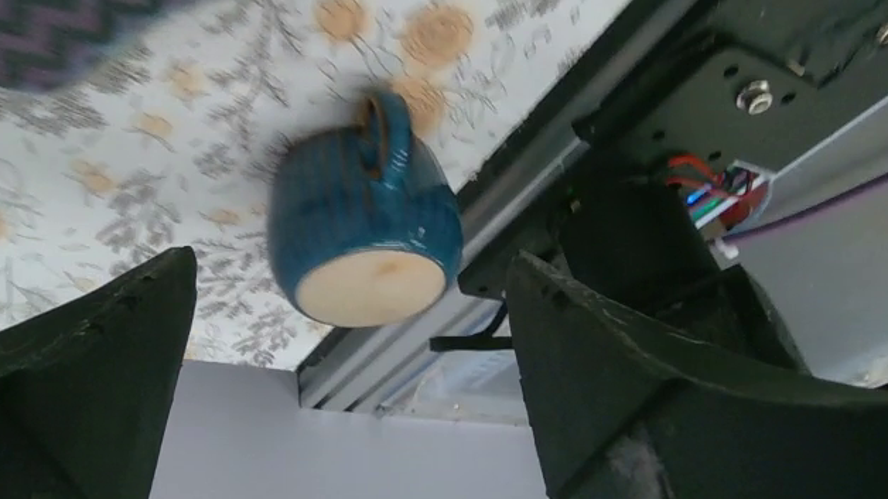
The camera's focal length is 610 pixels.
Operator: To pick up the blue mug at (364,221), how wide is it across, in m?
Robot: 0.081 meters
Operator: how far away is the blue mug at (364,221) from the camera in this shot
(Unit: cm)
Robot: 23.5 centimeters
